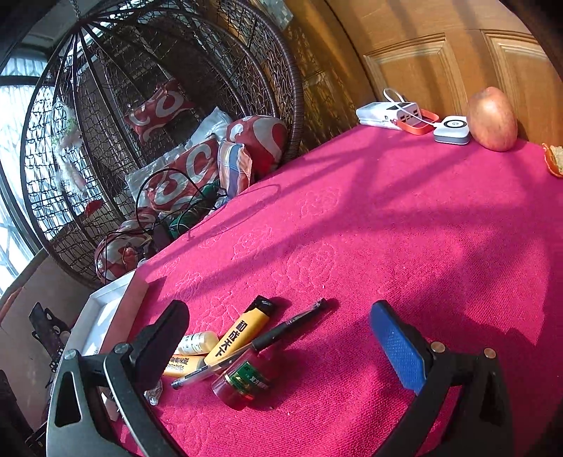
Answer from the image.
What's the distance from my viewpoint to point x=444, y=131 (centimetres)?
About 21.6 cm.
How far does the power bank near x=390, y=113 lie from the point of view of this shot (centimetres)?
Roughly 31.0 cm.
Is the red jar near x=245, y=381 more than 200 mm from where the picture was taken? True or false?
False
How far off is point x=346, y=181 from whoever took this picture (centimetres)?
27.8 cm.
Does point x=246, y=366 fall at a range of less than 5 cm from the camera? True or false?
False
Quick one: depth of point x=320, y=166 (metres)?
It's about 0.356 m away.
